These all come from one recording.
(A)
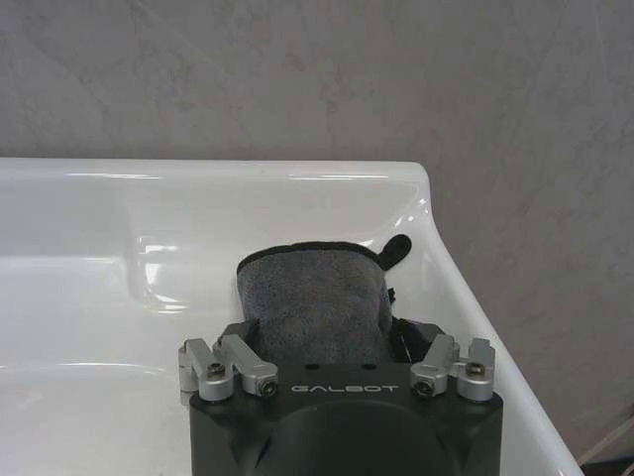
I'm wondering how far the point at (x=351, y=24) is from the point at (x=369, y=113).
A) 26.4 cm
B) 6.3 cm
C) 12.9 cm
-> B)
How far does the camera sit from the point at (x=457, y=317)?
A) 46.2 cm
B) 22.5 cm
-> B)
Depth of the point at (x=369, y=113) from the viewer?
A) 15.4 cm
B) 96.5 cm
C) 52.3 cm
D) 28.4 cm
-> D)
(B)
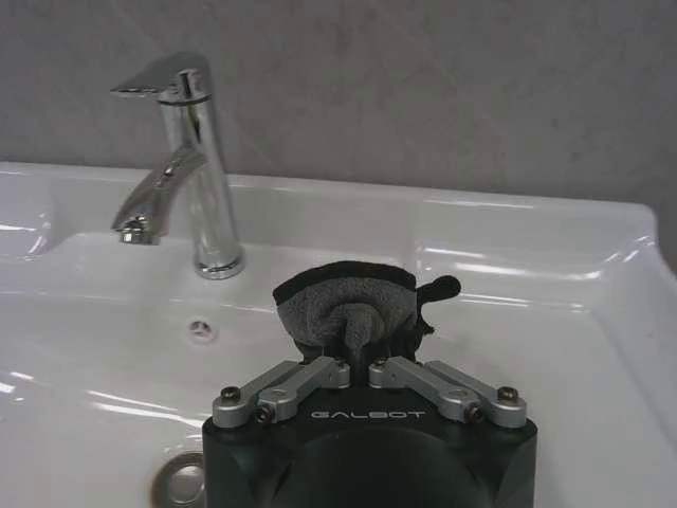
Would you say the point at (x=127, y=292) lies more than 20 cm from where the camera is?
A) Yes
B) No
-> A)
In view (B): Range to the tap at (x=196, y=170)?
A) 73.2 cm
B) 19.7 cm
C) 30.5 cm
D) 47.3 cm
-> C)
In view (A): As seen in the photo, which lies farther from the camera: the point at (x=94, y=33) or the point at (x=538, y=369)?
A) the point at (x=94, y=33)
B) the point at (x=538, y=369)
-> B)
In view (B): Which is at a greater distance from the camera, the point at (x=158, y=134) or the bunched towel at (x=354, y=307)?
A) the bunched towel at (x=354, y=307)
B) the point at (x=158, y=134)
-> B)
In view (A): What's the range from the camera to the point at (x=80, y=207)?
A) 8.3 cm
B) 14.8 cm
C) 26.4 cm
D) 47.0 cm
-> C)
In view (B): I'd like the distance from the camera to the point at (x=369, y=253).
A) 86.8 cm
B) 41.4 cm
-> B)
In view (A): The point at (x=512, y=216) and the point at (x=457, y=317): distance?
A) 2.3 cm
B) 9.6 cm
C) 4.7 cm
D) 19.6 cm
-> D)
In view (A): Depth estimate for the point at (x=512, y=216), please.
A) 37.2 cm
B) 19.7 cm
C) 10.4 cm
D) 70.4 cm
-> A)
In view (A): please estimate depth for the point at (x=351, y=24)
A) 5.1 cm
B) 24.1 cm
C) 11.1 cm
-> B)
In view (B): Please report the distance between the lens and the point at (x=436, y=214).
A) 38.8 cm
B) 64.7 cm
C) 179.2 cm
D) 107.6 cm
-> A)
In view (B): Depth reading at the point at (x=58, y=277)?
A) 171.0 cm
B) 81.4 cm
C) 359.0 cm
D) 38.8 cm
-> D)
